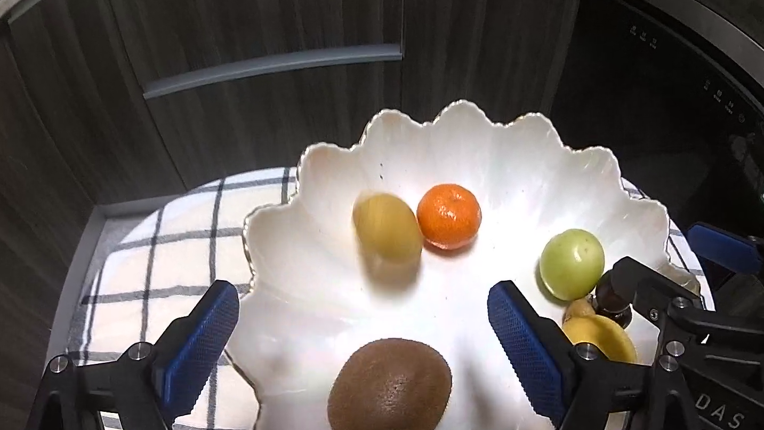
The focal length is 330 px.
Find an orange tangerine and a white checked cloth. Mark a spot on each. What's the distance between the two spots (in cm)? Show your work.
Orange tangerine: at (449, 216), depth: about 21.0 cm
White checked cloth: at (153, 257), depth: about 23.9 cm
Gap in the image plane: about 24.2 cm
Depth gap = 23.9 - 21.0 = 2.9 cm
Total distance = sqrt(gap in the image plane^2 + depth gap^2) = sqrt(24.2^2 + 2.9^2) = 24.4 cm
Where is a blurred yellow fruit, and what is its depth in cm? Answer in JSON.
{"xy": [386, 233], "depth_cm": 17.9}
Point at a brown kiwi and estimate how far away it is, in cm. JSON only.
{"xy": [389, 397], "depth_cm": 11.9}
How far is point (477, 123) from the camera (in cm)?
24.5
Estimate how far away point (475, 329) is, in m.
0.189
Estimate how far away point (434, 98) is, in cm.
73.6
